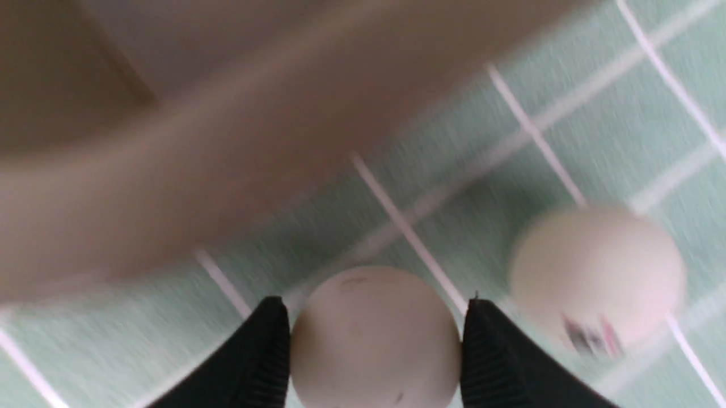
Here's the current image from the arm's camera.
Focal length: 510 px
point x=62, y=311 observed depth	127 mm
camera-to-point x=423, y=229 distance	145 mm
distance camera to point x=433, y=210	146 mm
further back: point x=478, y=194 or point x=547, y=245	Point x=478, y=194
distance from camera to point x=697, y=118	163 mm
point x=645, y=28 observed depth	161 mm
